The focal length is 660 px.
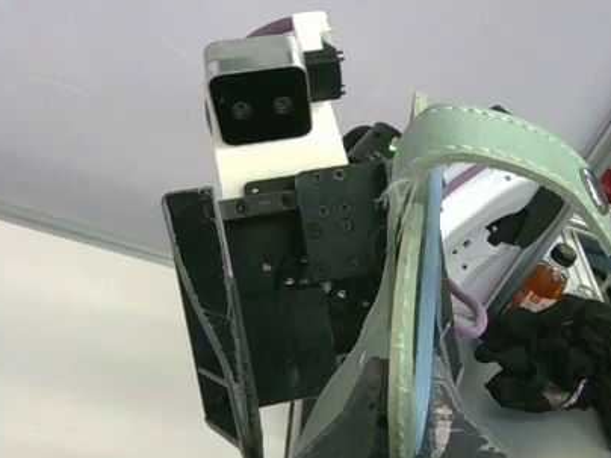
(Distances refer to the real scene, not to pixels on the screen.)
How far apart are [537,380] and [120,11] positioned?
71.4 centimetres

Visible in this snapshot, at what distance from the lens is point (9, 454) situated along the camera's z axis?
0.655m

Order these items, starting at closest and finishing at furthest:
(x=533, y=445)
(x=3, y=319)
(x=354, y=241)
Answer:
1. (x=354, y=241)
2. (x=3, y=319)
3. (x=533, y=445)

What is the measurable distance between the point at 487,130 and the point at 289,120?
0.201 meters

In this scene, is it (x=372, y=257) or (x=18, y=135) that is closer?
(x=372, y=257)

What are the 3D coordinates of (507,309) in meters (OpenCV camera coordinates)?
(0.317, 0.125, 0.990)

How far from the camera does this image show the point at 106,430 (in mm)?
702

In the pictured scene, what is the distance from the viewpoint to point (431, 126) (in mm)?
113

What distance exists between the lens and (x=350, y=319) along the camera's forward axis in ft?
1.013

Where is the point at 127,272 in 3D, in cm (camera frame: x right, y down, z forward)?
(-22.4, 5.8, 88.7)

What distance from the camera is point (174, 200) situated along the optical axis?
0.927 feet

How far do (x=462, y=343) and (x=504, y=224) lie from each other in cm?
43.5

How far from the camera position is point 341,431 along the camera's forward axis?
0.310ft

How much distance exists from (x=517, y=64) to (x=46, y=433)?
2.193 ft

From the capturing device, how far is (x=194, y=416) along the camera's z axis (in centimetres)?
74.5

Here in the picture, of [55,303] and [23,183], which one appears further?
[23,183]

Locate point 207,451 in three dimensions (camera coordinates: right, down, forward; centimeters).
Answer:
(-10.3, 24.0, 71.4)

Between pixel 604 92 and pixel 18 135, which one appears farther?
pixel 18 135

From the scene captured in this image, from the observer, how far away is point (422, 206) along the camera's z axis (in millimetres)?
109

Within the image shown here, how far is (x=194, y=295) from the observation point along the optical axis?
0.268 metres

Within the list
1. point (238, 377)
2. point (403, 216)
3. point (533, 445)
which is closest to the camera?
point (403, 216)

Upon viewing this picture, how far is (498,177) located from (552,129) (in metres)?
0.375

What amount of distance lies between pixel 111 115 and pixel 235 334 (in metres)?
0.688
